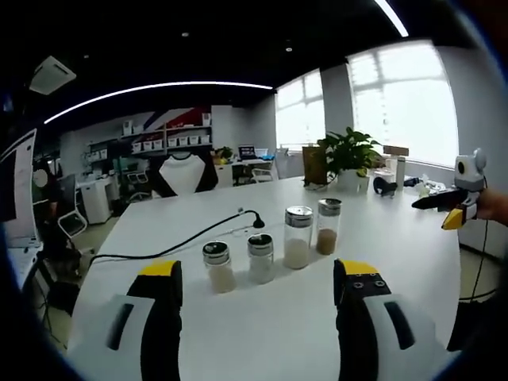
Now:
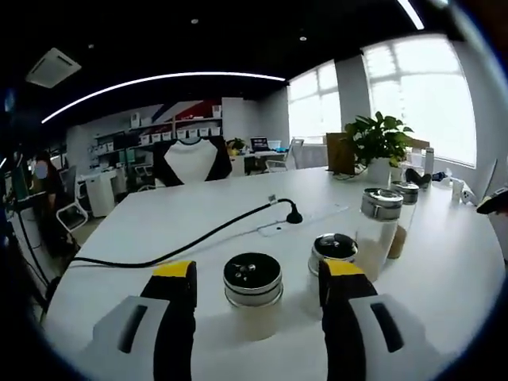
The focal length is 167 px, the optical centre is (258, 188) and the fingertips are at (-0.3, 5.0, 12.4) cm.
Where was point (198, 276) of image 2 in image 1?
[183, 273]
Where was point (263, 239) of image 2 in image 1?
[235, 238]
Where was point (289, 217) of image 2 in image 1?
[254, 223]
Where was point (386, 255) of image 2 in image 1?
[319, 252]
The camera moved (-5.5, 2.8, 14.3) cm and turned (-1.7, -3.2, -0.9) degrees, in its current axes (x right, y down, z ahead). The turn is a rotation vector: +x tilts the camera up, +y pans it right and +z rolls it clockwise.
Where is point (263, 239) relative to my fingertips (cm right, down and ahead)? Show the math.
Match in image 1: (235, 238)
Lens distortion: too large to triangulate
Depth ≈ 30.8 cm
Right of the camera ≈ 0.9 cm
Down from the camera ≈ 9.6 cm
From the fingertips = (right, down, depth) - fingertips = (0.9, 9.6, 30.8) - (-0.3, 5.0, 12.4) = (1.2, 4.6, 18.4) cm
Between the fingers? no
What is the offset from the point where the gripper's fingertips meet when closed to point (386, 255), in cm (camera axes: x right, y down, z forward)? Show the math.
Match in image 1: (319, 252)
Lens distortion: too large to triangulate
Depth ≈ 15.5 cm
Right of the camera ≈ 16.4 cm
Down from the camera ≈ 8.7 cm
From the fingertips = (right, down, depth) - fingertips = (16.4, 8.7, 15.5) - (-0.3, 5.0, 12.4) = (16.7, 3.7, 3.1) cm
Between the fingers? no
